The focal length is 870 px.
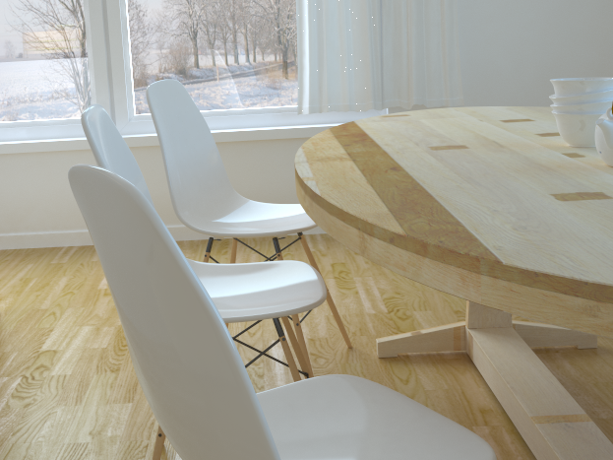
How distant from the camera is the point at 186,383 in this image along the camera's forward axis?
1.00 metres

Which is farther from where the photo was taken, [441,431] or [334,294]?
[334,294]

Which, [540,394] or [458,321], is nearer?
[540,394]

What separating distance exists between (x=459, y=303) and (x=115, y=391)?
134 centimetres

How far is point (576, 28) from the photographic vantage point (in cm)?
425

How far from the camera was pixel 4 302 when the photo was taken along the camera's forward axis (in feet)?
11.4

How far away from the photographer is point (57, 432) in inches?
92.2

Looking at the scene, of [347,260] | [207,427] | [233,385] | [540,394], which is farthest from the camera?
[347,260]

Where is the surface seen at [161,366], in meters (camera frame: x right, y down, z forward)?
(-0.17, 0.16, 1.03)

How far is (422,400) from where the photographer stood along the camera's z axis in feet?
8.18

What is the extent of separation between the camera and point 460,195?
161 centimetres

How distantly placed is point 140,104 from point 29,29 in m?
0.67

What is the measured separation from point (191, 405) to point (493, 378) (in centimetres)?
162

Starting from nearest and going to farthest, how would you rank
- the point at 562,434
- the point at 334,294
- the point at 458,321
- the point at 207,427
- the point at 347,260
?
the point at 207,427 < the point at 562,434 < the point at 458,321 < the point at 334,294 < the point at 347,260

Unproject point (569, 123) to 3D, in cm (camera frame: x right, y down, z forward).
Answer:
(60, -25, 206)

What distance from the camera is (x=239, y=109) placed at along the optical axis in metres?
4.32

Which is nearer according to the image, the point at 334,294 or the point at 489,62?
the point at 334,294

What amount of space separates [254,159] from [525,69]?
139cm

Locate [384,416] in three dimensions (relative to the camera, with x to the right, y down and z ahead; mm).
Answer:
(115, 278, 1349)

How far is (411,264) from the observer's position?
1.34m

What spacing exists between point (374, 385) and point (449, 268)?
0.27 metres

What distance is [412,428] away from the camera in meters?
1.30

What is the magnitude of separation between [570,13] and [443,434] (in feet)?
11.2
